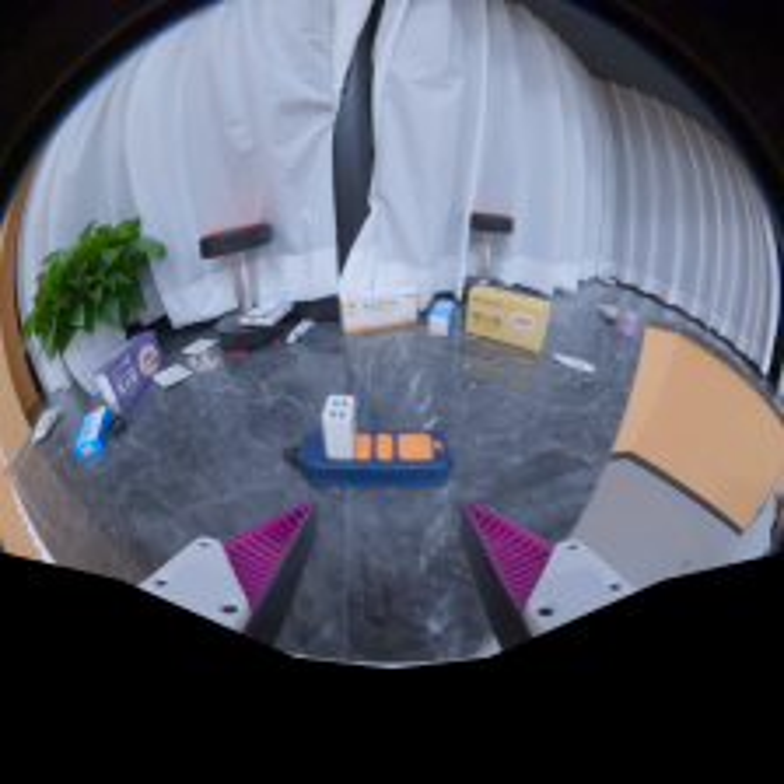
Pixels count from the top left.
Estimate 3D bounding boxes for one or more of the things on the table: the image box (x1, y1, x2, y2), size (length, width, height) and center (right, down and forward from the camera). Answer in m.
- blue power strip: [294, 430, 455, 486], [0.168, 0.053, 0.034], [-0.019, 0.078, 0.336] m

